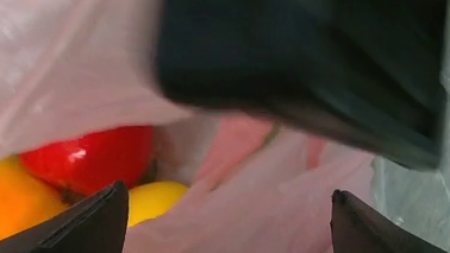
### To centre the yellow fruit at (4,202) in the frame, would a left or right pan of the camera help? Return JSON.
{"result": "left"}

### If you push the yellow fruit at (4,202) toward the centre of the photo, on which side of it are you, left or right? Return JSON.
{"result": "left"}

